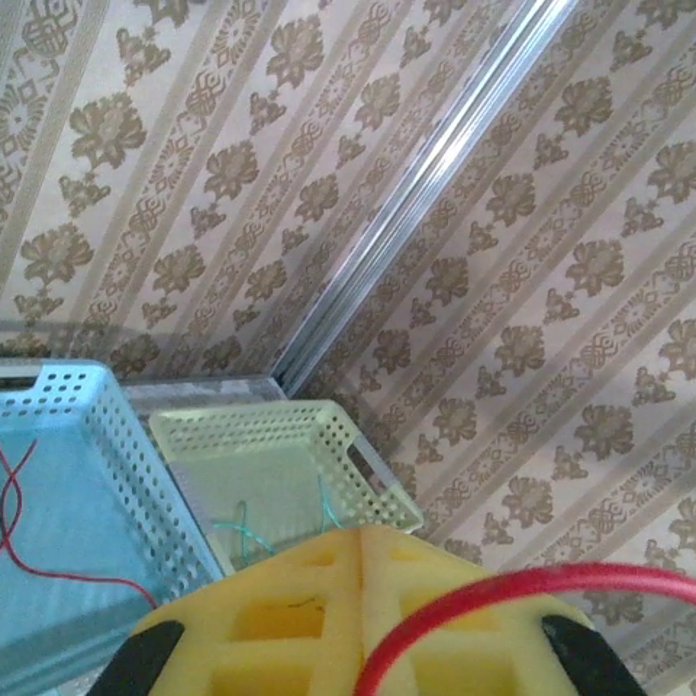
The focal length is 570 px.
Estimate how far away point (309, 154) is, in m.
0.65
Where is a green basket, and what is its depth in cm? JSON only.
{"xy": [277, 463], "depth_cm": 73.7}
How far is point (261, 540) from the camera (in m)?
0.60
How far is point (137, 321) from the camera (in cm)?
67.2
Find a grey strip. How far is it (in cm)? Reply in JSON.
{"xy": [535, 25], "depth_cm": 68.5}
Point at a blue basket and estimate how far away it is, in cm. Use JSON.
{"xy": [106, 514], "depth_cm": 53.6}
